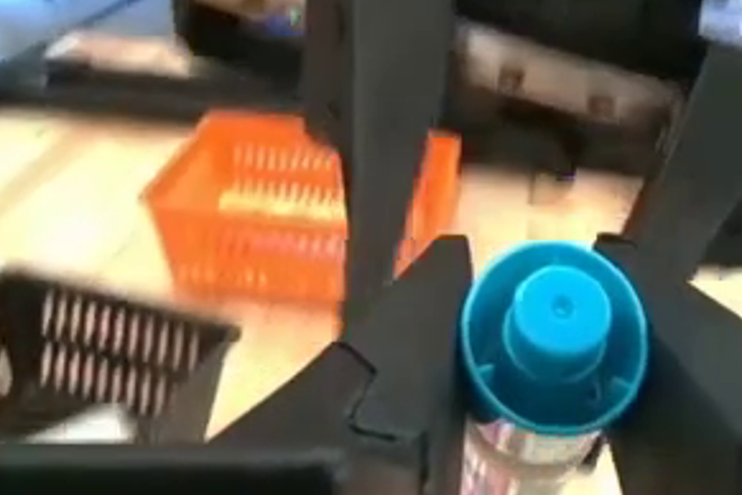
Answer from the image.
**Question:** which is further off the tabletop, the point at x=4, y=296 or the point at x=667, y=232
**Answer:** The point at x=667, y=232

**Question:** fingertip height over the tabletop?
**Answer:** About 0.202 m

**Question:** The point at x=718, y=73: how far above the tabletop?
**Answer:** About 0.215 m

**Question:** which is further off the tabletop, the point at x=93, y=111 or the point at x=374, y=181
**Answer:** The point at x=374, y=181

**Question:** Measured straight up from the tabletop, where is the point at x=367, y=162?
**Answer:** About 0.199 m

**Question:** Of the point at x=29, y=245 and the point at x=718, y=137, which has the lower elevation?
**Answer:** The point at x=29, y=245

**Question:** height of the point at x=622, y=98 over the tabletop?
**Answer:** About 0.200 m

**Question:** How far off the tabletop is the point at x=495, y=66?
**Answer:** About 0.203 m

